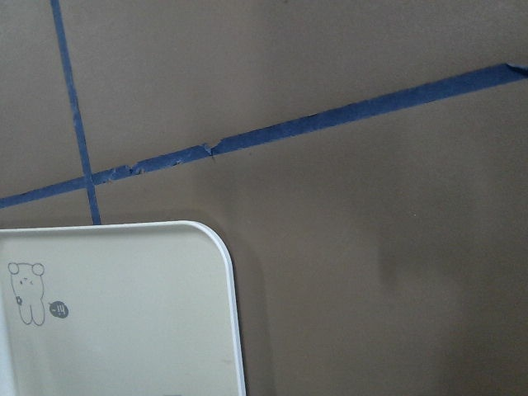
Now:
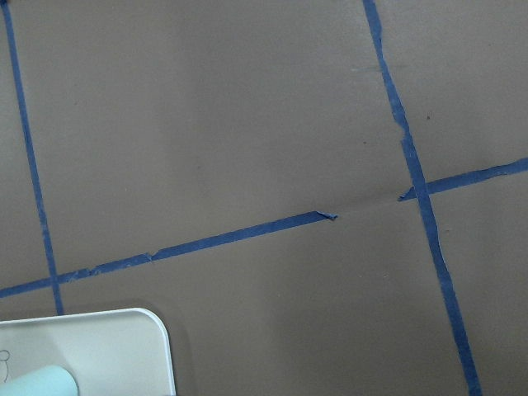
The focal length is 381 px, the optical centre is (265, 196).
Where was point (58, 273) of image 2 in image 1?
[92, 171]
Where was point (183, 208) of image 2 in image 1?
[259, 72]
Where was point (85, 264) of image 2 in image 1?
[124, 159]
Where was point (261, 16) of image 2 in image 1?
out of view
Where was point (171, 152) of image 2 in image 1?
out of view
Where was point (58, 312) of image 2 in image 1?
[94, 221]
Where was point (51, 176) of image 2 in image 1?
[81, 38]
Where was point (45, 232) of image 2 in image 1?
[77, 116]
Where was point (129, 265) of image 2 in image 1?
[180, 161]
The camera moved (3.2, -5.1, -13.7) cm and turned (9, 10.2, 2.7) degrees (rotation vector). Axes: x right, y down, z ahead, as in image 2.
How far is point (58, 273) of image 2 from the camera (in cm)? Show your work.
Same point in image 1: (92, 171)
Lens distortion: small
Without the rotation = (92, 171) rotated by (-9, -10.2, -2.7) degrees = (1, 242)
Disparity in x = 1 - 58 = -57 px
Pixels from centre = 1 - 265 = -264 px
Depth = (focal length * move right - pixels from centre * move ahead) / disparity = (381 * 3.2 - (-264) * (-13.7)) / (-57) = (1219.2 - 3616.8) / (-57) = -2397.6 / (-57) = 42.1 cm
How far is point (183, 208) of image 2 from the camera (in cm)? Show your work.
Same point in image 1: (259, 72)
Lens distortion: small
Without the rotation = (259, 72) rotated by (-9, -10.2, -2.7) degrees = (187, 136)
Disparity in y = 136 - 208 = -72 px
Pixels from centre = 136 - 196 = -60 px
Depth = (focal length * move down - pixels from centre * move ahead) / disparity = (381 * (-5.1) - (-60) * (-13.7)) / (-72) = (-1943.1 - 822) / (-72) = -2765.1 / (-72) = 38.4 cm
